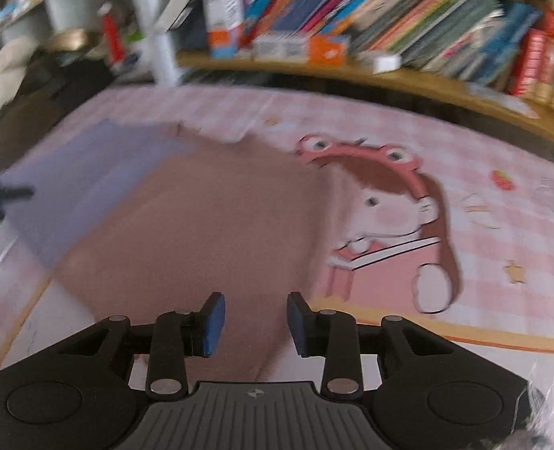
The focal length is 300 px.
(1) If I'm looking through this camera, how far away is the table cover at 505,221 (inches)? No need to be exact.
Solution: 10
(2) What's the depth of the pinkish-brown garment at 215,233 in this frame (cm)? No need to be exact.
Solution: 24
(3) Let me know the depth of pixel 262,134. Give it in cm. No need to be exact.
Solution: 35
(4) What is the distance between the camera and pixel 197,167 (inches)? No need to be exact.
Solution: 12
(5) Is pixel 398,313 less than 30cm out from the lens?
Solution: yes
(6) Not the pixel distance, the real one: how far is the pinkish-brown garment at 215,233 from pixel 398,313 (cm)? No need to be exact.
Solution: 15
